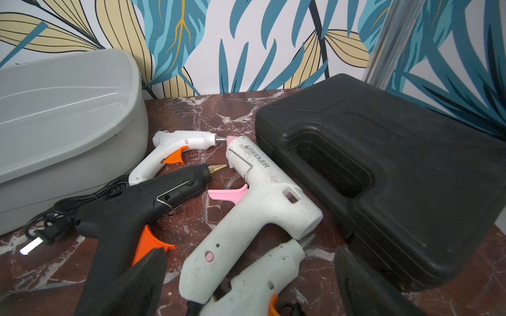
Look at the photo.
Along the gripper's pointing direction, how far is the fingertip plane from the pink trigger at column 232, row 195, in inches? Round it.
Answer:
Approximately 4 in.
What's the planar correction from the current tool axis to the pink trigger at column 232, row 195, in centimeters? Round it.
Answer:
Shift 2 cm to the left and 4 cm down.
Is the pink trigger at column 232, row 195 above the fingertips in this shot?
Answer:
Yes.
